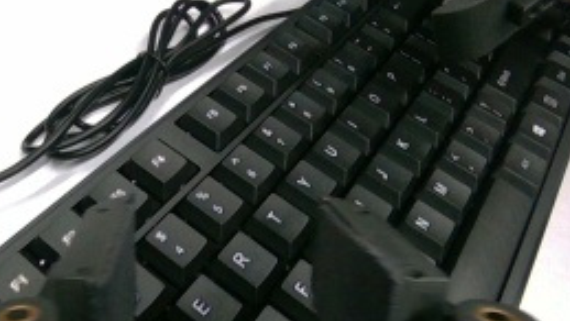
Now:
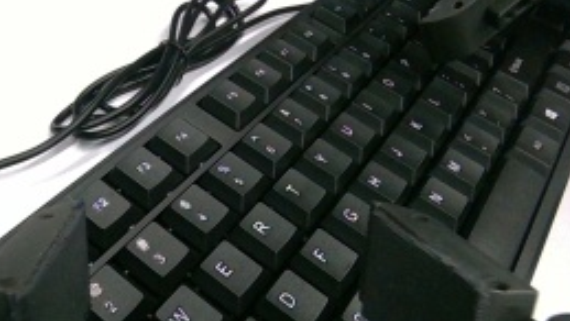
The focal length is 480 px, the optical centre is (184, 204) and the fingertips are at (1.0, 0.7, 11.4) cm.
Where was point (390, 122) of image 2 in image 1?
[376, 140]
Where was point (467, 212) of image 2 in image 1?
[454, 237]
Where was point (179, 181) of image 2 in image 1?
[155, 209]
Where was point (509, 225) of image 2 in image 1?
[496, 250]
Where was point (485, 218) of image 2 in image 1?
[472, 244]
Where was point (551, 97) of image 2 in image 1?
[539, 112]
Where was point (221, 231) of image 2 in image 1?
[198, 265]
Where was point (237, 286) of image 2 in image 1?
out of view
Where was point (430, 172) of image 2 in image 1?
[416, 195]
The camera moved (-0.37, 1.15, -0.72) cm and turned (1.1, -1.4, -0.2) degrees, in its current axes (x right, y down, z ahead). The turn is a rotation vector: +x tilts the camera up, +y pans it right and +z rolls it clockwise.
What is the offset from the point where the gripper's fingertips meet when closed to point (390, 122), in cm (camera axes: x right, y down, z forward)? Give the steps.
Same point in image 1: (376, 140)
Lens distortion: small
Without the rotation = (376, 140) rotated by (-1.1, 1.4, 0.2) degrees = (389, 149)
Parallax in y = 149 − 122 = 27 px
Pixels from centre = 149 − 204 = -55 px
Depth = (focal length × move down − pixels from centre × move ahead) ÷ parallax = (480 × 1.15 − (-55) × (-0.72)) ÷ 27 = (552 − 39.6) ÷ 27 = 512.4 ÷ 27 = 19.0 cm
Right of the camera = (x − centre x) × depth ÷ focal length = (390 − 184) × 19.0 ÷ 480 = 8.2 cm
Down from the camera = (y − centre y) × depth ÷ focal length = (122 − 204) × 19.0 ÷ 480 = -3.2 cm
Offset = (right, down, depth) − fingertips = (8.2, -3.2, 19.0) − (1.0, 0.7, 11.4) = (7.2, -3.9, 7.6) cm
Between the fingers? no
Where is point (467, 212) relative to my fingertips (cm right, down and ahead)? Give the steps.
Same point in image 1: (454, 237)
Lens distortion: small
Without the rotation = (454, 237) rotated by (-1.1, 1.4, 0.2) degrees = (470, 248)
Parallax in y = 248 − 212 = 36 px
Pixels from centre = 248 − 204 = 44 px
Depth = (focal length × move down − pixels from centre × move ahead) ÷ parallax = (480 × 1.15 − 44 × (-0.72)) ÷ 36 = (552 − (-31.68)) ÷ 36 = 583.68 ÷ 36 = 16.2 cm
Right of the camera = (x − centre x) × depth ÷ focal length = (467 − 184) × 16.2 ÷ 480 = 9.6 cm
Down from the camera = (y − centre y) × depth ÷ focal length = (212 − 204) × 16.2 ÷ 480 = 0.3 cm
Offset = (right, down, depth) − fingertips = (9.6, 0.3, 16.2) − (1.0, 0.7, 11.4) = (8.6, -0.4, 4.8) cm
Between the fingers? no
